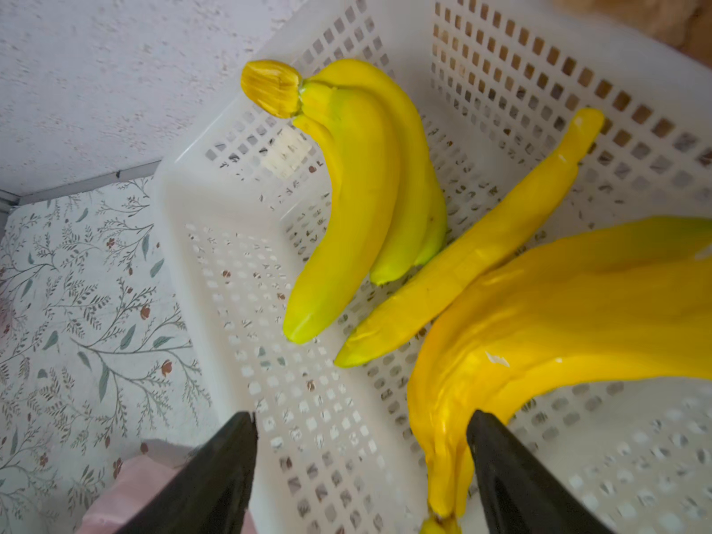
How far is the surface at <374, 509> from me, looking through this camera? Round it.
0.19 meters.
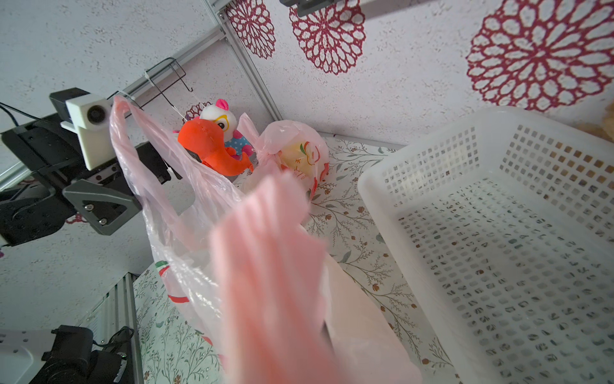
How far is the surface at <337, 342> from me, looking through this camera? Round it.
0.10 meters.
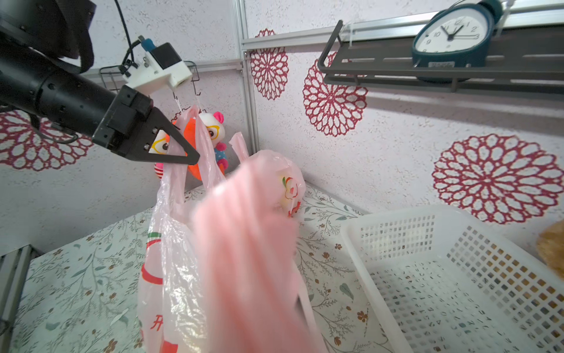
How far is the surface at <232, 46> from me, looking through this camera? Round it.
0.72 meters.
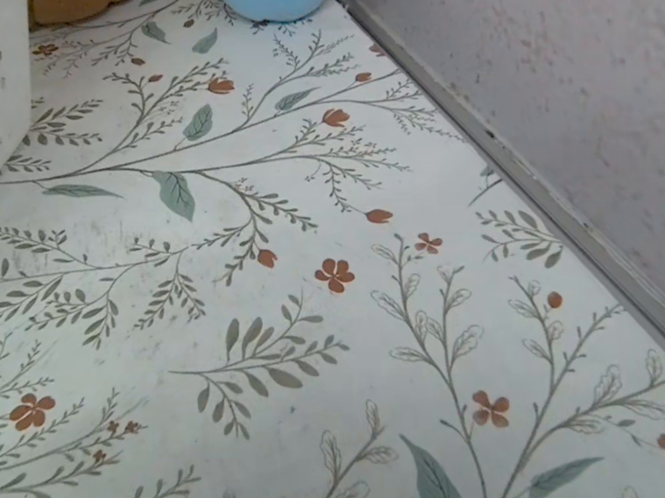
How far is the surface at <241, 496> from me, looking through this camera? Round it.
0.20 meters.
